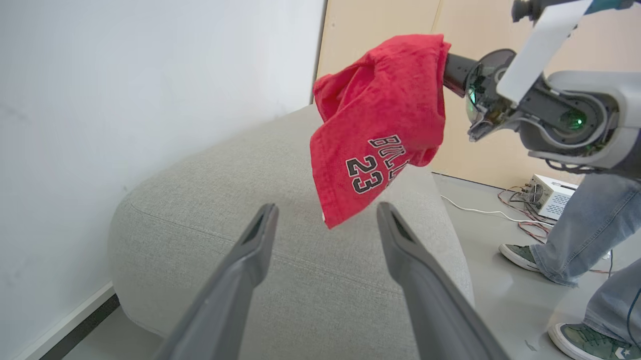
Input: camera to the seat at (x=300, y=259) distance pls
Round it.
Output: 31 cm
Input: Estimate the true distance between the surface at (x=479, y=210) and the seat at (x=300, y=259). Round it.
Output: 128 cm
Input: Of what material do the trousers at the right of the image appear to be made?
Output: Blue denim fabric
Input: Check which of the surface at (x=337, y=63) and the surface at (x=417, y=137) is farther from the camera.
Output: The surface at (x=337, y=63)
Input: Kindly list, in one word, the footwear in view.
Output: Sneakers
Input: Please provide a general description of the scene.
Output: A robotic arm holds a red garment bearing the word "BULLS" and the number 23 above a large, grey, rounded piece of upholstered furniture beside a pale wall. Two dark gripper fingers extend into view from the bottom of the image. At the right, a person's lower legs and shoes are visible, with a white box and several cables on the floor behind them.
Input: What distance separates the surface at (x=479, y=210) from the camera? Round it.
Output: 126 cm
